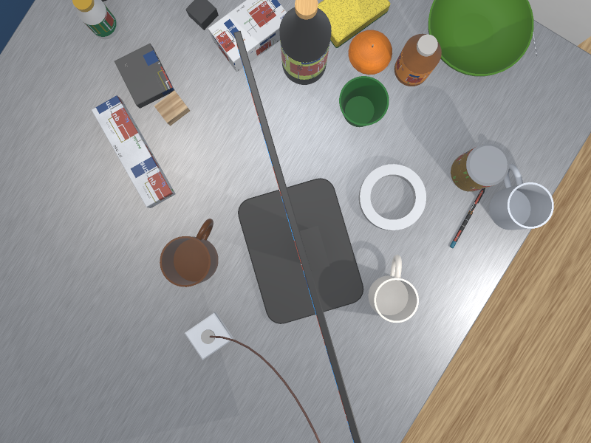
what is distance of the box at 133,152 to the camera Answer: 3.9 feet
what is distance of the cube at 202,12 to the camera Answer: 3.9 feet
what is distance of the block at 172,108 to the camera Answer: 3.9 feet
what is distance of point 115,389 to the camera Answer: 4.0 feet
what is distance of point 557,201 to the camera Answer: 7.0 feet
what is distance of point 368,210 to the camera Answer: 3.9 feet
